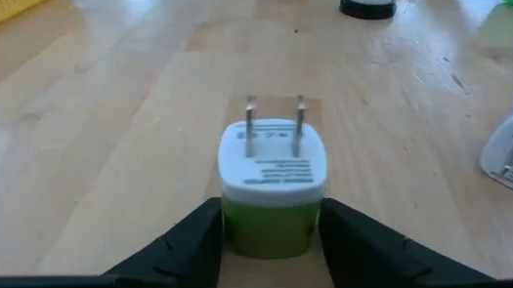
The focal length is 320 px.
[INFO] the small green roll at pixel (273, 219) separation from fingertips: 2.2 cm
